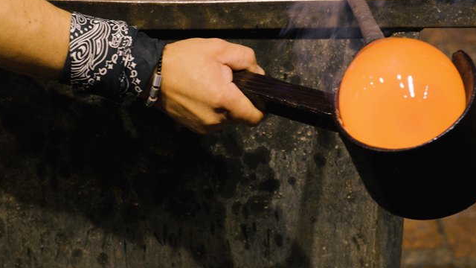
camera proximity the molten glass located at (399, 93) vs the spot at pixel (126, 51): The molten glass located at (399, 93).
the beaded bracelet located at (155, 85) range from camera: 0.93 m.
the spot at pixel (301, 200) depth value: 1.15 m.
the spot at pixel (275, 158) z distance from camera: 1.13 m.
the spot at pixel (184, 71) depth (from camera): 0.93 m.
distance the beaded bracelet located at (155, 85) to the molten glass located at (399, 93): 0.31 m.
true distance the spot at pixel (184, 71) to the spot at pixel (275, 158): 0.27 m.
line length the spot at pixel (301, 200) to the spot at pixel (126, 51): 0.40 m.
